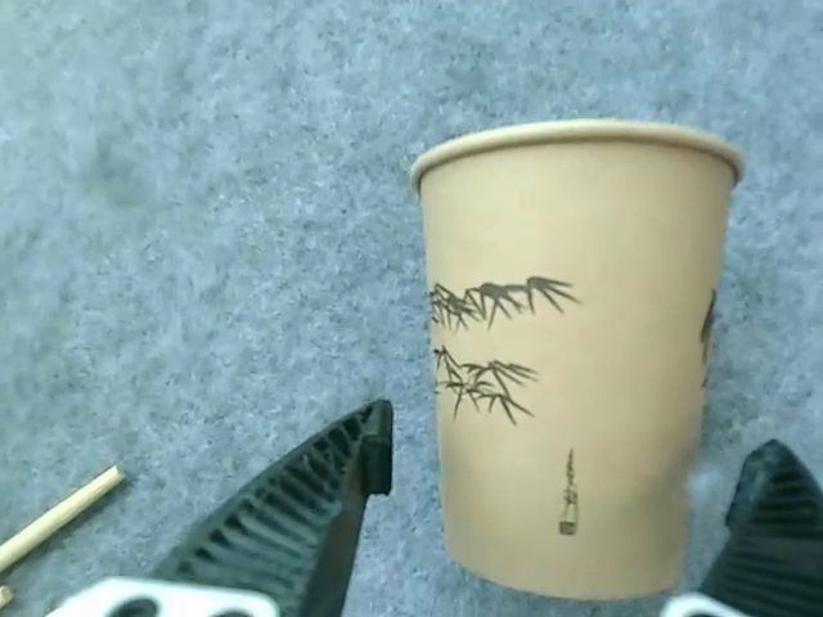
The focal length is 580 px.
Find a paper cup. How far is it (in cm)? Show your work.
Location: (575, 232)
Endpoints: (513, 586), (584, 121)
Size in pixels = sqrt((584 - 513)^2 + (586 - 121)^2) = 470 px
Physical size: about 8.9 cm
Distance from the camera = focal length * physical size / size in pixels = 580 * 8.9 / 470 = 11.0 cm
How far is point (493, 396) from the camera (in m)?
0.113
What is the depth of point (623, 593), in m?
0.111
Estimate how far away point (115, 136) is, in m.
0.183
